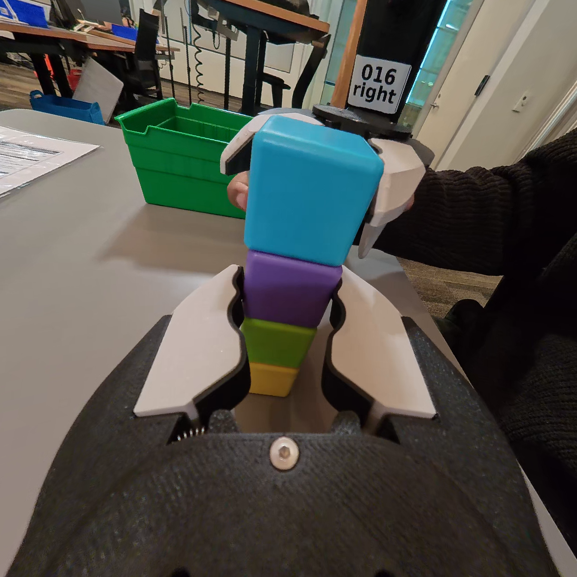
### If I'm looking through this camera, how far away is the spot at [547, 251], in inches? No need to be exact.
11 in.

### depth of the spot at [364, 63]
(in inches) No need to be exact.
7 in.

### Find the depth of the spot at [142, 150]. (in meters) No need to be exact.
0.29 m.

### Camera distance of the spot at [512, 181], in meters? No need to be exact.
0.27 m.

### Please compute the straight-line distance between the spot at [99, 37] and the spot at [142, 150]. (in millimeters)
3706 mm.

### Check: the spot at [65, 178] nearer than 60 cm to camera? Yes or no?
Yes.

